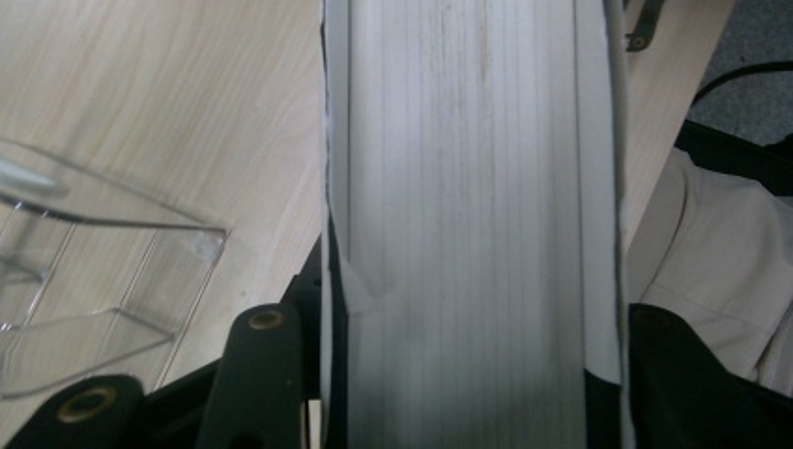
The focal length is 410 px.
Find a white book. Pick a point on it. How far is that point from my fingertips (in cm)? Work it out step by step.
Where the fingertips would meet: at (431, 251), depth ≈ 11.4 cm
White book: at (474, 137), depth ≈ 6.9 cm
Forward = object depth − fingertip depth = 6.9 − 11.4 = -4.5 cm
Right of the fingertips ≈ 0.4 cm
Down from the fingertips ≈ -2.2 cm
Total distance = √(forward² + right² + down²) = √((-4.5)² + 0.4² + (-2.2)²) = 5.0 cm
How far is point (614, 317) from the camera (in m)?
0.065
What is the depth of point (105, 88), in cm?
28.4
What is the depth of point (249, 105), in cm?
28.5
